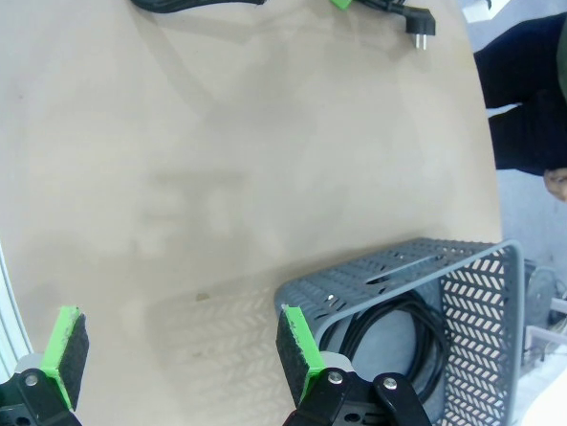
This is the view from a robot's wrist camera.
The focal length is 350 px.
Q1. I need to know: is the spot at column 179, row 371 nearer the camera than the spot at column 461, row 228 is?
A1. yep

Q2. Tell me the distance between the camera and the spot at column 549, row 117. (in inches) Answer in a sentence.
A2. It's roughly 20.6 in from the lens.

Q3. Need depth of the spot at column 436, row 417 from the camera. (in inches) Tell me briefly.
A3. 15.7 in.

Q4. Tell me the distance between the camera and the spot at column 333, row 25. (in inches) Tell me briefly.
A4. About 13.0 in from the camera.

